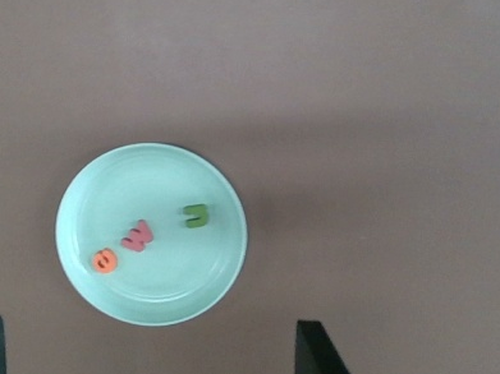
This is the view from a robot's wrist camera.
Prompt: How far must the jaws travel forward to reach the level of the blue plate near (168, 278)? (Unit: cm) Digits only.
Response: 36.4

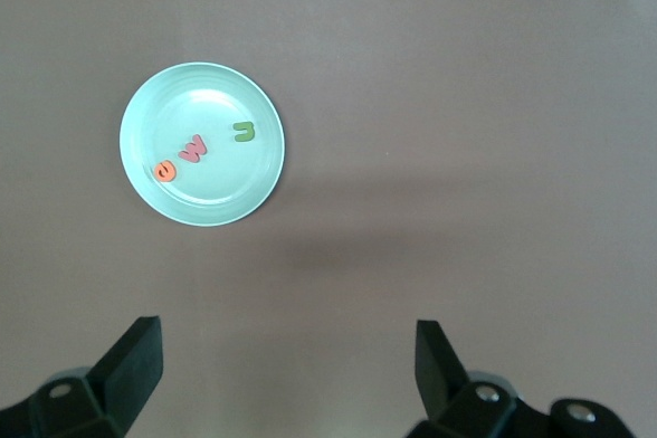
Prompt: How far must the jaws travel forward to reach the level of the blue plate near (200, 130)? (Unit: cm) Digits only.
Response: 38.5

